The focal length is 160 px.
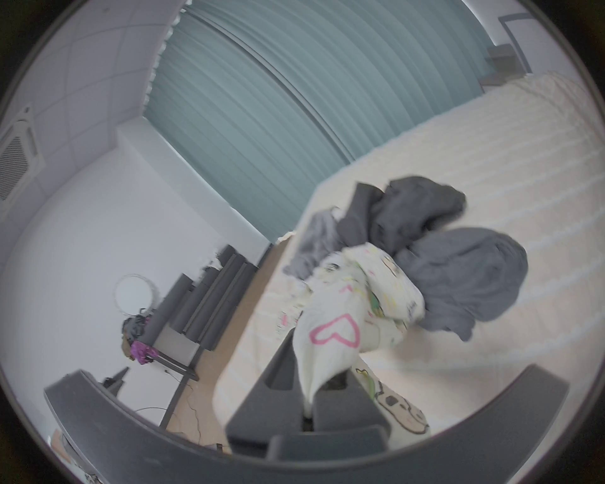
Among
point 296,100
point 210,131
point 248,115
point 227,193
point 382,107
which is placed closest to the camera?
point 382,107

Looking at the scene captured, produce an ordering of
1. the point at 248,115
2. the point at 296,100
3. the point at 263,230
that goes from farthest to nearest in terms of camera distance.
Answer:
the point at 263,230
the point at 248,115
the point at 296,100

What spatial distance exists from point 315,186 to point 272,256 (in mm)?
1091

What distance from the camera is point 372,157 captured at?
2.815 feet

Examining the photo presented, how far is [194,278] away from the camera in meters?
1.848

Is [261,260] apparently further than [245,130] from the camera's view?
Yes

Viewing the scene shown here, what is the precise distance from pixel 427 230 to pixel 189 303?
6.459 feet

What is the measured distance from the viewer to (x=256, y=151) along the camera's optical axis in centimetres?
151.5

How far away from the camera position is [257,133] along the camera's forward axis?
4.522 feet

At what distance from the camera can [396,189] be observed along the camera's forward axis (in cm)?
36.2

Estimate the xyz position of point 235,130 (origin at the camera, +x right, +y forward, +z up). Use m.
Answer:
(-0.684, 1.391, 1.136)

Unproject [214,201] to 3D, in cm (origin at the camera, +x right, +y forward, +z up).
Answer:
(-118.0, 198.8, 53.5)

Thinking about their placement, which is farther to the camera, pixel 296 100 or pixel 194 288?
pixel 194 288

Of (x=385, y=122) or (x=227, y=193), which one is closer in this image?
(x=385, y=122)

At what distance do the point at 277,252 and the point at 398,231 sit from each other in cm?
197.8

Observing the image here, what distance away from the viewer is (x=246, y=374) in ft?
1.215

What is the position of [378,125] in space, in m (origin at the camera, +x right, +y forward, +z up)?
(0.608, 1.056, 0.922)

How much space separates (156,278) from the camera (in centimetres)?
150.7

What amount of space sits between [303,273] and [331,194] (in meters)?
0.616

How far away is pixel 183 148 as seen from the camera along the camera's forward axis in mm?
1659

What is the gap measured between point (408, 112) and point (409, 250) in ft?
4.353

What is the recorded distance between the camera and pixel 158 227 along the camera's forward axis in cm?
166.8

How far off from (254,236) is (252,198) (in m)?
0.570
